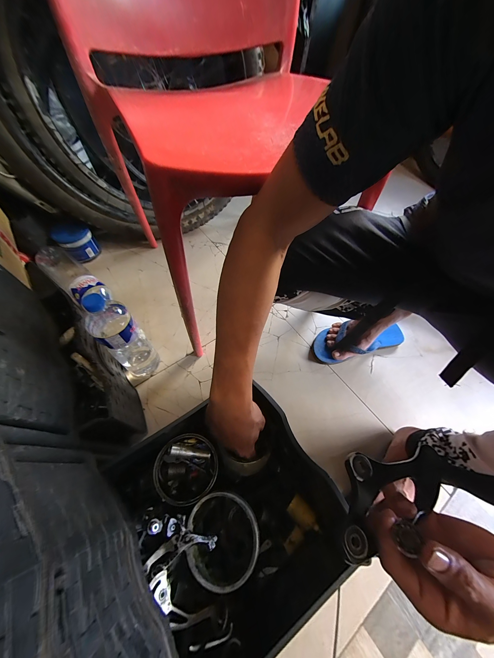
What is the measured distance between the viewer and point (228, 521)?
1.174 ft

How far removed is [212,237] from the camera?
2.849 feet

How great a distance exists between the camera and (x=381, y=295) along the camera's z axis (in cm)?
41.4

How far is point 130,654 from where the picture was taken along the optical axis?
0.196 meters

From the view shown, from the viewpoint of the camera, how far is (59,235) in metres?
0.702

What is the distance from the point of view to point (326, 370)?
0.623 meters

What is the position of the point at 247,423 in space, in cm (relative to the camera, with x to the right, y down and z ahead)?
(0.1, 12.8, 31.4)

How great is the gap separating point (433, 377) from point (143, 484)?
0.733m

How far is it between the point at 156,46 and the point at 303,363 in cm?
72.5

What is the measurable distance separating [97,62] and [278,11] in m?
0.397

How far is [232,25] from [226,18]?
0.049 ft

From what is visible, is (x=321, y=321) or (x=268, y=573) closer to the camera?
(x=268, y=573)

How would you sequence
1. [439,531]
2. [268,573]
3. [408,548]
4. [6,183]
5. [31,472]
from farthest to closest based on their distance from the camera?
1. [6,183]
2. [268,573]
3. [439,531]
4. [31,472]
5. [408,548]

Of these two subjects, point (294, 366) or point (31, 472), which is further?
point (294, 366)

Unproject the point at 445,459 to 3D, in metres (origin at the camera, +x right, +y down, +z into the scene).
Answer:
(0.309, 0.202, 0.360)

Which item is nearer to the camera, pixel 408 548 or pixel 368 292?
pixel 408 548

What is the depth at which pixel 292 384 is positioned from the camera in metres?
0.601

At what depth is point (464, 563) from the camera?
0.560 ft

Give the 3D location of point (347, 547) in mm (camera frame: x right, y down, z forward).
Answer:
(92, 200, 212)

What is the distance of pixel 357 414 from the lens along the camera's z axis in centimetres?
57.0

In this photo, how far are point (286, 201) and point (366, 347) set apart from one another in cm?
48.0

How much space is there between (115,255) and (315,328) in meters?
0.716

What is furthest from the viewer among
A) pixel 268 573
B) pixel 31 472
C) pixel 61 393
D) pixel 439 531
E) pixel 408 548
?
pixel 268 573
